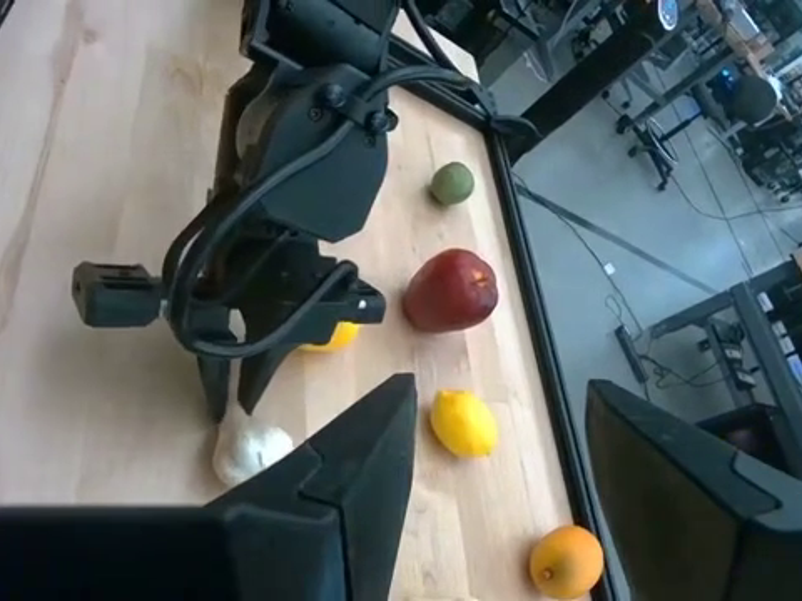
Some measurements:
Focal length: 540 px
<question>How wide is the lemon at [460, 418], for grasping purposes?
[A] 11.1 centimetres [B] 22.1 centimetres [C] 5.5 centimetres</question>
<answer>[C]</answer>
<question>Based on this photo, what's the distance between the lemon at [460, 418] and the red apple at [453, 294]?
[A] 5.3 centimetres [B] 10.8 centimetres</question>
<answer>[B]</answer>
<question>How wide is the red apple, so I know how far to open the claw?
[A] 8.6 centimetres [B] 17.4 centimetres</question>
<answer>[A]</answer>
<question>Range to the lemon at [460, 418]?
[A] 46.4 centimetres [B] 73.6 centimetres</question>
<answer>[A]</answer>
